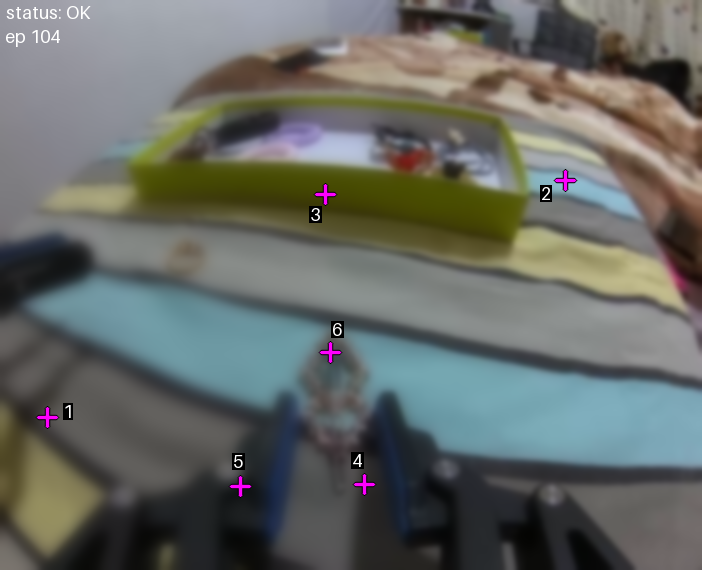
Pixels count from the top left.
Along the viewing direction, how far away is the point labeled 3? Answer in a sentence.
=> It's about 8.0 in away.
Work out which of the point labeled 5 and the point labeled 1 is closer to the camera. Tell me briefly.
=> The point labeled 5, I think.
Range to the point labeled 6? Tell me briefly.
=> 5.5 in, roughly.
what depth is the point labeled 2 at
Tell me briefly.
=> About 9.9 in.
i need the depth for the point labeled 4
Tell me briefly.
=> 4.0 in from the camera.
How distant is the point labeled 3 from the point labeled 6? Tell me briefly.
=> approx 4.0 in
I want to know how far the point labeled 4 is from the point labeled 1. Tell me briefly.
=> Straight line: 5.7 in.
